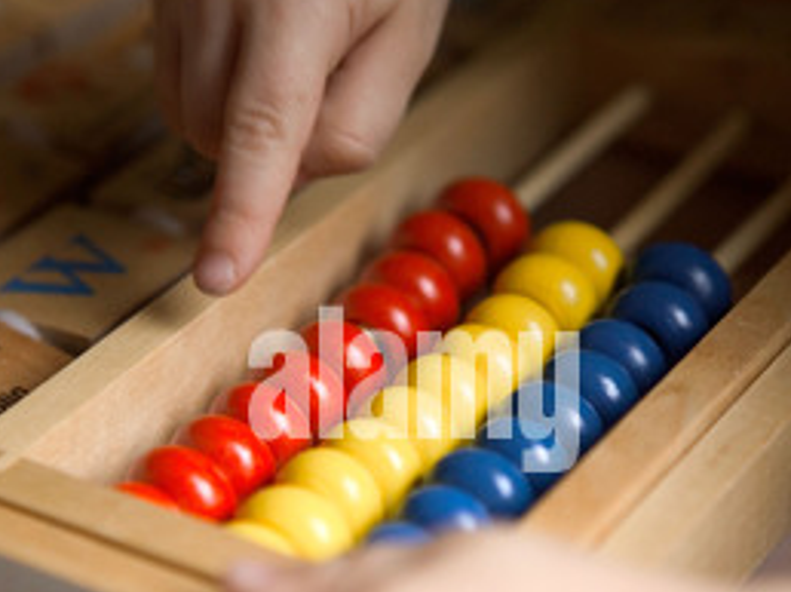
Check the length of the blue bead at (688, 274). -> 0.016 metres
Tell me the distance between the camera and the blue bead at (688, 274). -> 0.441 metres
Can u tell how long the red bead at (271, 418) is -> 0.015 metres
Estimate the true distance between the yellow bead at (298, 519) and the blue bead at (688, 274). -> 0.088 metres
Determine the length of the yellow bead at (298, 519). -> 0.016 metres
